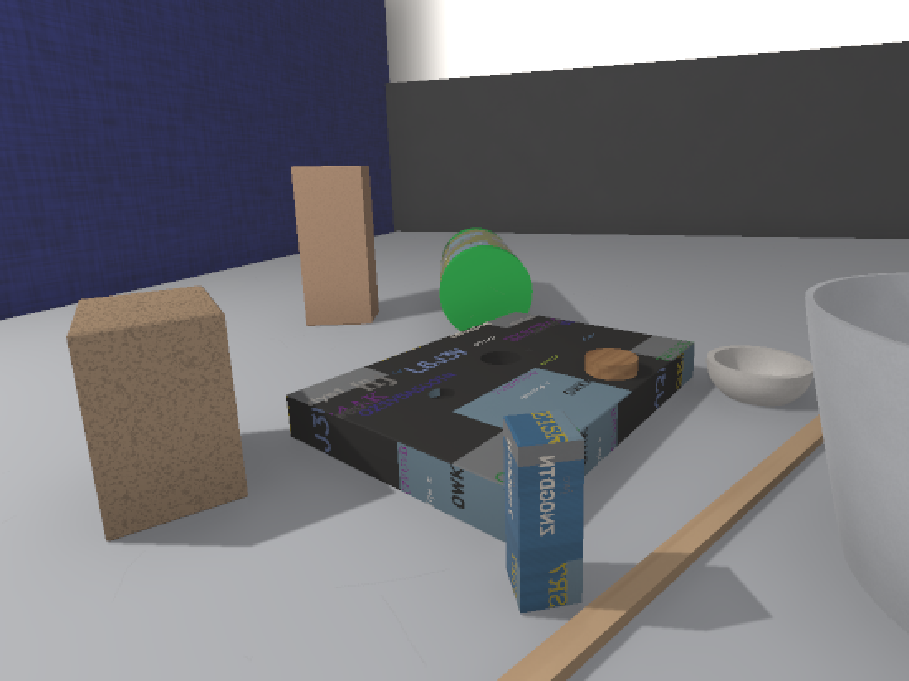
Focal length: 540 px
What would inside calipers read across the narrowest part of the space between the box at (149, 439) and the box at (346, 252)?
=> 19.4 centimeters
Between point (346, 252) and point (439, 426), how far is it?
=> 25.6 centimeters
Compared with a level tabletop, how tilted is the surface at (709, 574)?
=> 0 degrees
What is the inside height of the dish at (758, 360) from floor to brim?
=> 1.5 centimeters
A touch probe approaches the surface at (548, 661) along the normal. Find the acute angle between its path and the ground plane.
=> 90 degrees
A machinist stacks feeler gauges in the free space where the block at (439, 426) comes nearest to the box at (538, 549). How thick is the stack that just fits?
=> 1.1 centimeters
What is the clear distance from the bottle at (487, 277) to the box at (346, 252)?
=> 5.8 centimeters
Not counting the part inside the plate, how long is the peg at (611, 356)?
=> 0.8 centimeters
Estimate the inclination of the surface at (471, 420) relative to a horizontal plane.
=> 0 degrees
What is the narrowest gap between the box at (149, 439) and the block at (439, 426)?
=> 2.7 centimeters
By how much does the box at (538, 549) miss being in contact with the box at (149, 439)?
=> 10.9 centimeters
